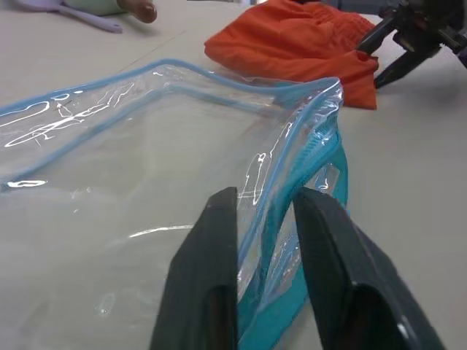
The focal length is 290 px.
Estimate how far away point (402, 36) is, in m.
0.299
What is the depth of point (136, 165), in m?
0.216
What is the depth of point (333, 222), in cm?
7.0
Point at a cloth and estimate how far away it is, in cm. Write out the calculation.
Location: (282, 39)
Opposite edges: (231, 23), (376, 67)
Span in pixels = sqrt((376 - 231)^2 + (67 - 23)^2) = 152 px
True span ≈ 17.1 cm
Distance from the camera = focal length * true span / span in pixels = 290 * 17.1 / 152 = 32.6 cm
